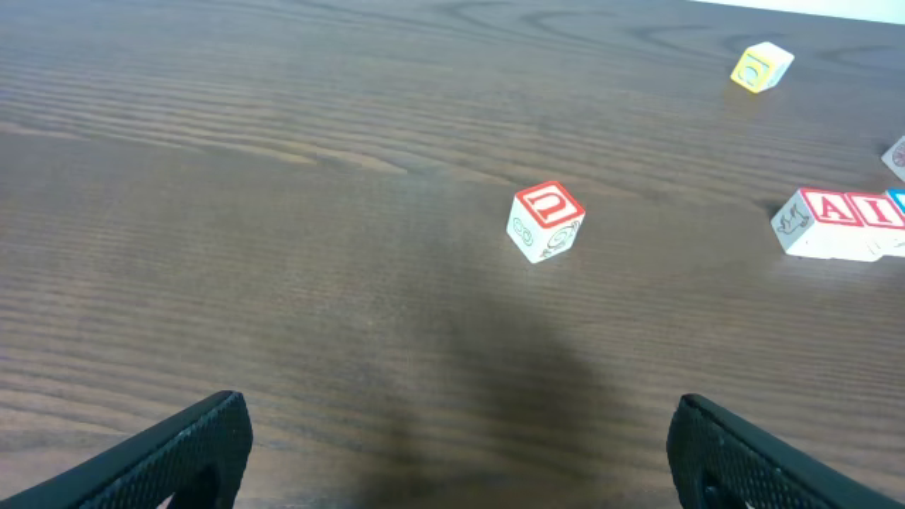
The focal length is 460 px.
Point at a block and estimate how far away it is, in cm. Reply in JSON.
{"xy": [547, 212], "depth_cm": 25.2}
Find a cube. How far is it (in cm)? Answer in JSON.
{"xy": [818, 225], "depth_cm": 26.8}
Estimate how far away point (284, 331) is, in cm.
22.9
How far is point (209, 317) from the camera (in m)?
0.230
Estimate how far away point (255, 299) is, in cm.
23.9
